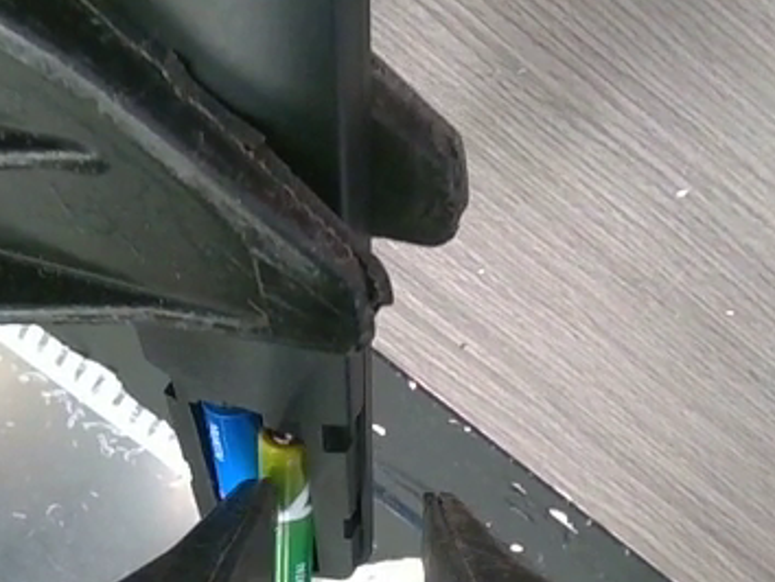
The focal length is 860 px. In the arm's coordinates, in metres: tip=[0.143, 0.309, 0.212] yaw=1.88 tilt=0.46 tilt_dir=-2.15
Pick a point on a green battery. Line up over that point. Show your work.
Green battery: pixel (279, 451)
Going straight down, the gripper lands at: (346, 498)
Gap right in the picture ≈ -0.011 m
Gap up in the picture ≈ 0.010 m
Picture right, in the arm's axes = (cos(yaw), sin(yaw)) = (cos(1.88), sin(1.88)) = (-0.304, 0.953)
Picture up, in the arm's axes = (-sin(yaw), cos(yaw)) = (-0.953, -0.304)
Move = gap right × picture right + gap up × picture up = -0.011 × (-0.304, 0.953) + 0.010 × (-0.953, -0.304) = (-0.006, -0.014) m
Target = tip + move = (0.143, 0.309) + (-0.006, -0.014) = (0.137, 0.295) m
Distance to move = √((-0.006)² + (-0.014)²) = 0.015 m
Lined up already (within 0.02 m)? 0.015 < 0.02, so yes
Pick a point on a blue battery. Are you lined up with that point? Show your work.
Blue battery: pixel (230, 427)
Going straight down, the gripper lands at: (346, 498)
Gap right in the picture ≈ -0.020 m
Gap up in the picture ≈ 0.014 m
Picture right, in the arm's axes = (cos(yaw), sin(yaw)) = (cos(1.88), sin(1.88)) = (-0.304, 0.953)
Picture up, in the arm's axes = (-sin(yaw), cos(yaw)) = (-0.953, -0.304)
Move = gap right × picture right + gap up × picture up = -0.020 × (-0.304, 0.953) + 0.014 × (-0.953, -0.304) = (-0.007, -0.023) m
Target = tip + move = (0.143, 0.309) + (-0.007, -0.023) = (0.136, 0.286) m
Distance to move = √((-0.007)² + (-0.023)²) = 0.024 m
Lined up (within 0.02 m)? 0.024 ≥ 0.02, so no
